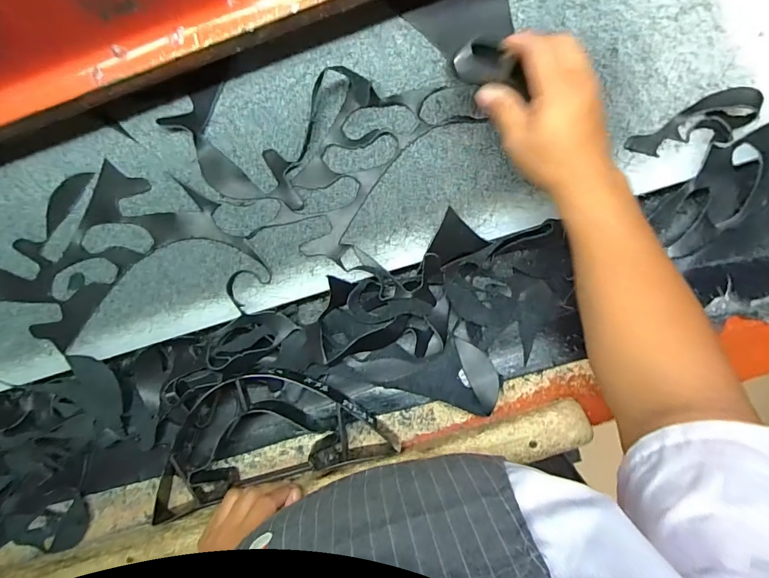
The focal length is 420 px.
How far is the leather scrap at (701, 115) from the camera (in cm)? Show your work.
Endpoints: (641, 153), (760, 90)
Physical span ≈ 13.1 cm
Apparent span = √((760 − 641)² + (153 − 90)²) = 135 px
Distance = focal length × physical span / apparent span = 420 × 13.1 / 135 = 40.8 cm
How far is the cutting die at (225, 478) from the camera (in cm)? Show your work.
Endpoints: (152, 516), (402, 442)
Physical span ≈ 28.1 cm
Apparent span = √((402 − 152)² + (516 − 442)²) = 261 px
Distance = focal length × physical span / apparent span = 420 × 28.1 / 261 = 45.2 cm
